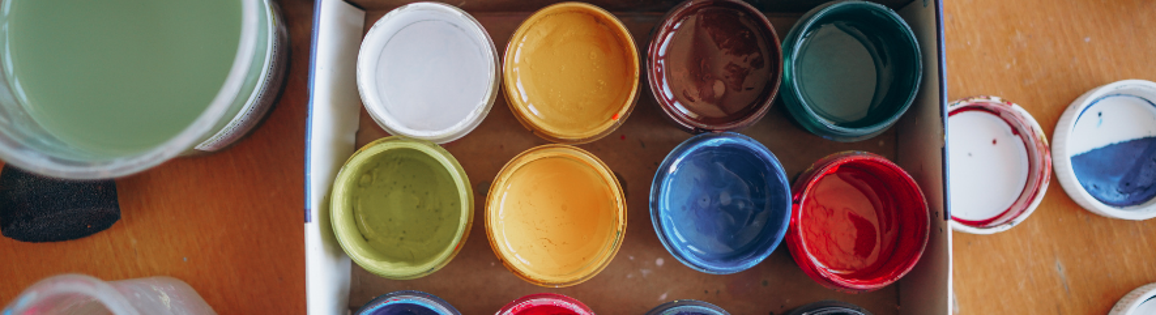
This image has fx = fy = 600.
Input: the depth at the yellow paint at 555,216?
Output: The camera is 160 millimeters from the yellow paint at 555,216.
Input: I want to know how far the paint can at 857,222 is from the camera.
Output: Roughly 162 millimeters.
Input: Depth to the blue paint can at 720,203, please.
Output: I'd estimate 162 millimeters.
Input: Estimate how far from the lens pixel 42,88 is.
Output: Close to 155 millimeters.
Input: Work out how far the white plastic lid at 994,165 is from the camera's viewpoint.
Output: The white plastic lid at 994,165 sits about 178 millimeters away.
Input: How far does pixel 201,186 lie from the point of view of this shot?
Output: It's 169 millimeters away.
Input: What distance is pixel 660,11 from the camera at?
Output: 163 millimeters.
